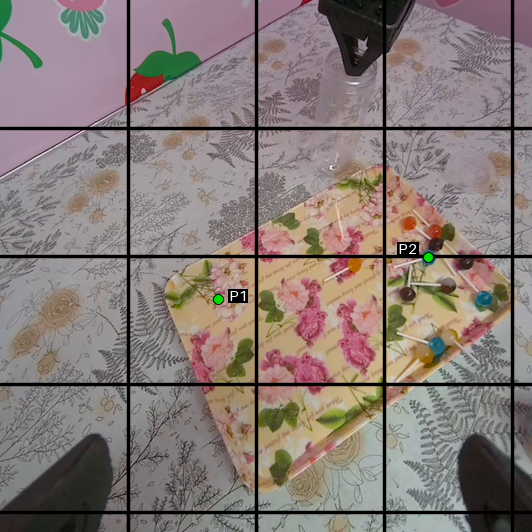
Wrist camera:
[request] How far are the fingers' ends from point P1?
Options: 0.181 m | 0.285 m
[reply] 0.285 m
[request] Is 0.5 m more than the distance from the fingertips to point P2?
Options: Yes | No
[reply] Yes
